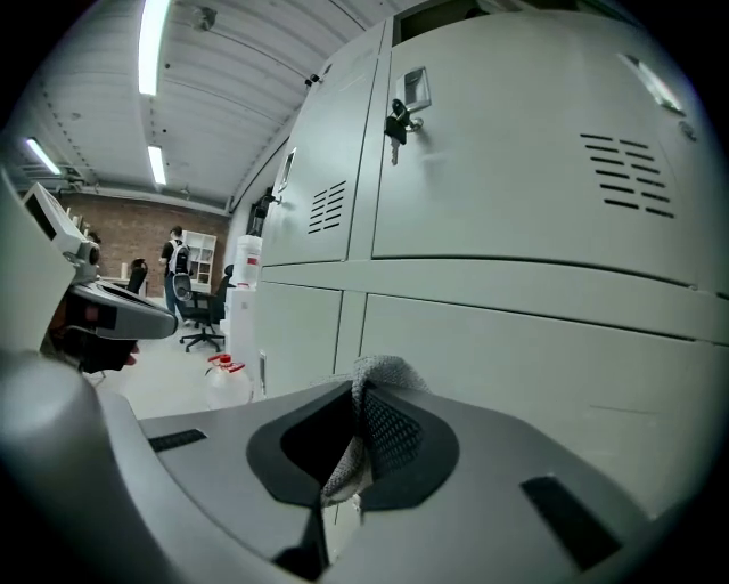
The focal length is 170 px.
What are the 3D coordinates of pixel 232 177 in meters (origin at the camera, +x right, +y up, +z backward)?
(-2.639, 2.380, -2.633)

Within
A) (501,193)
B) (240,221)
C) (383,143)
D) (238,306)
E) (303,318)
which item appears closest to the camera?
(501,193)

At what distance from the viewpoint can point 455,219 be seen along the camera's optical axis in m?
0.11

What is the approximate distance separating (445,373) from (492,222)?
0.10 meters

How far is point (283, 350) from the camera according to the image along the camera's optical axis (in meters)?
0.25

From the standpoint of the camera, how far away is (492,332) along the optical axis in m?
0.09

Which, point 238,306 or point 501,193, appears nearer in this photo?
point 501,193

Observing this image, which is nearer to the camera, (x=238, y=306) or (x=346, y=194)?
(x=346, y=194)

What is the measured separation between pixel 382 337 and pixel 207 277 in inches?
194.81

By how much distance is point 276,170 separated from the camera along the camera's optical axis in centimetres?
230.0

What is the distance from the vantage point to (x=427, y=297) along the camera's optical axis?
118mm

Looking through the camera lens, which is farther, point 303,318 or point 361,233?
point 303,318

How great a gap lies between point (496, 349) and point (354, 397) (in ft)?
0.30

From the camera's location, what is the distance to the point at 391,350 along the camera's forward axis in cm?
13.4

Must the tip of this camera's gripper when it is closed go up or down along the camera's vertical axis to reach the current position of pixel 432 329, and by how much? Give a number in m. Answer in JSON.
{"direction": "up", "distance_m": 0.028}

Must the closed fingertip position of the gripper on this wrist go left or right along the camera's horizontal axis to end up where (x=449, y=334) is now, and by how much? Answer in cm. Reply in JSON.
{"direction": "right", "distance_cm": 6.5}

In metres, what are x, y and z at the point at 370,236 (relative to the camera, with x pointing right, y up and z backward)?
(0.008, 0.053, -0.155)

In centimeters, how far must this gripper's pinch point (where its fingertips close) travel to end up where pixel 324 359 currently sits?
9.0

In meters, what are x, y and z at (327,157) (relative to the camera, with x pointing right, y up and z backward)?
(-0.052, 0.204, -0.217)

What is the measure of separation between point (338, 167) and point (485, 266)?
0.696 feet

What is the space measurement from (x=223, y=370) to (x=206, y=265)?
4152 mm

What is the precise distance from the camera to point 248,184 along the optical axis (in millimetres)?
2746

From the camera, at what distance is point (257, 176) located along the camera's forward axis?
8.227 ft

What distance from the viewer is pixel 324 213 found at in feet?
0.68

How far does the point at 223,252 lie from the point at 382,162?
4.99m

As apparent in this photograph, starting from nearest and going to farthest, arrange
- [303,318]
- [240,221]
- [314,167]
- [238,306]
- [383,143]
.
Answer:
[383,143] → [303,318] → [314,167] → [238,306] → [240,221]

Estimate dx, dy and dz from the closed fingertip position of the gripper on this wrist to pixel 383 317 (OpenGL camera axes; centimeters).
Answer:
(2.5, 3.3, -3.4)
